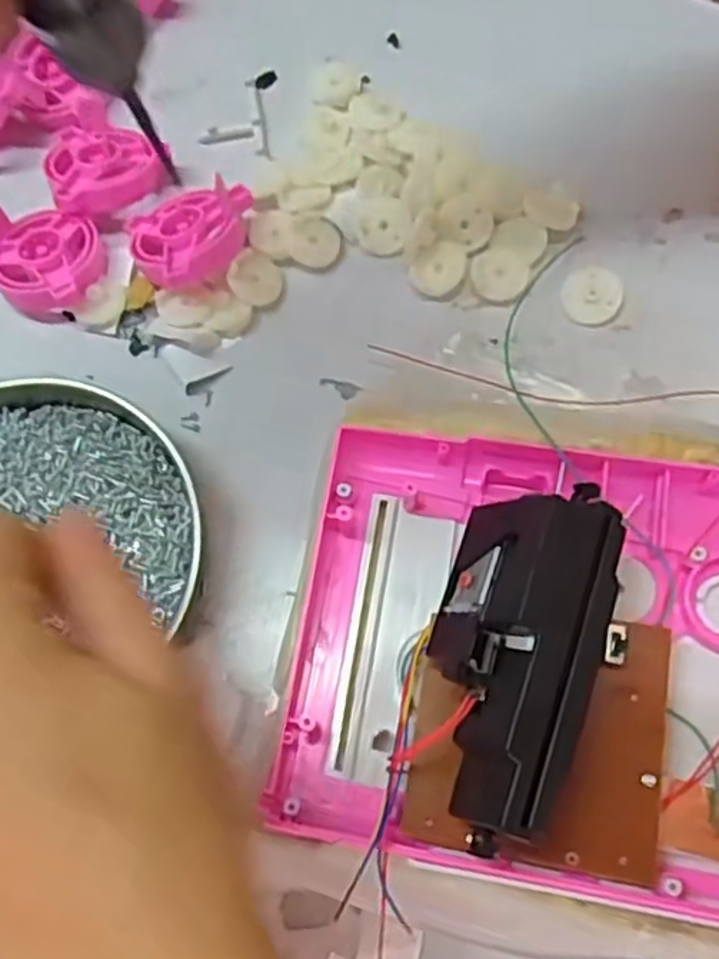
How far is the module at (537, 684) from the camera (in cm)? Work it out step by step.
Endpoints: (592, 484), (483, 839)
Actual span ≈ 10.5 cm
Span in pixels = √((592 - 483)² + (839 - 484)²) = 371 px
Focal length ≈ 830 px
Distance = focal length × actual span / span in pixels = 830 × 10.5 / 371 = 23.5 cm
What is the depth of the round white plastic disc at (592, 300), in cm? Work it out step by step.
Endpoints: (559, 296), (625, 296)
Actual span ≈ 2.6 cm
Span in pixels = 625 - 559 = 66 px
Distance = focal length × actual span / span in pixels = 830 × 2.6 / 66 = 32.7 cm
